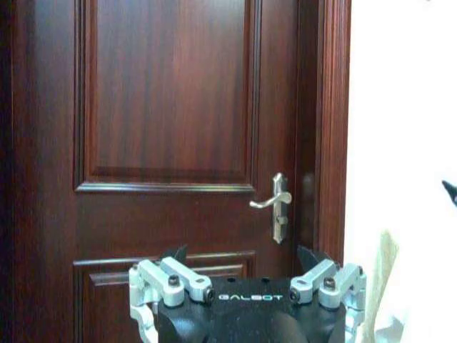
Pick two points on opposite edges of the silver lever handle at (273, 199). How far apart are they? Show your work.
Physical span ≈ 11.2 cm
Opposite edges: (249, 204), (291, 196)
Span in the image = √((291 - 249)² + (204 - 196)²) = 43 px
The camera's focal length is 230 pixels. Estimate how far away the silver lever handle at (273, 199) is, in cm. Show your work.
Distance from the camera = focal length · physical span / span in the image = 230 · 11.2 / 43 = 59.9 cm
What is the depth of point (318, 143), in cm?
57.9
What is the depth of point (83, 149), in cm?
54.0
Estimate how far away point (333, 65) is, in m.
0.57
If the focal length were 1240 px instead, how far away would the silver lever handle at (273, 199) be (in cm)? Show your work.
Distance from the camera = focal length · physical span / span in the image = 1240 · 11.2 / 43 = 323.0 cm
